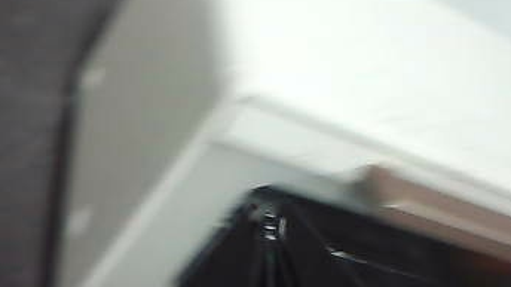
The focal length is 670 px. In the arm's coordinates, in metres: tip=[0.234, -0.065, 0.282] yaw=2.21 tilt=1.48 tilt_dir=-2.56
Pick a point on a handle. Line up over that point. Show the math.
Handle: at (461, 217)
Where the gripper would land: below the picture
Gap right in the picture ≈ 0.134 m
Gap up in the picture ≈ 0.146 m
Picture right, in the arm's axes = (cos(yaw), sin(yaw)) = (cos(2.21), sin(2.21)) = (-0.597, 0.803)
Picture up, in the arm's axes = (-sin(yaw), cos(yaw)) = (-0.803, -0.597)
Move = gap right * picture right + gap up * picture up = 0.134 * (-0.597, 0.803) + 0.146 * (-0.803, -0.597) = (-0.197, 0.020) m
Goal = tip + move = (0.234, -0.065) + (-0.197, 0.020) = (0.037, -0.045) m
Length of the move = sqrt((-0.197)^2 + 0.020^2) = 0.198 m
Lined up already (within 0.02 m)? 0.198 >= 0.02, so no
